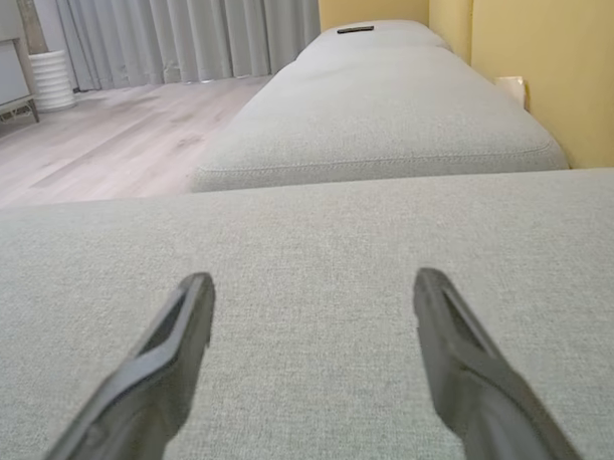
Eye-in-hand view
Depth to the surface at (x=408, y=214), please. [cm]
Roughly 39.6 centimeters.
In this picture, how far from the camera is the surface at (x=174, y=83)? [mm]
Roughly 3937 millimeters.
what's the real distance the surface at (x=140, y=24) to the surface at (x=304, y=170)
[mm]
approx 3726 millimeters
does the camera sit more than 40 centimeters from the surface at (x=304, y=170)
yes
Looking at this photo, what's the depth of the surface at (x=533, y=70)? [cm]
Around 91.6 centimeters.
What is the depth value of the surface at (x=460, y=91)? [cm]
That's 90.2 centimeters.
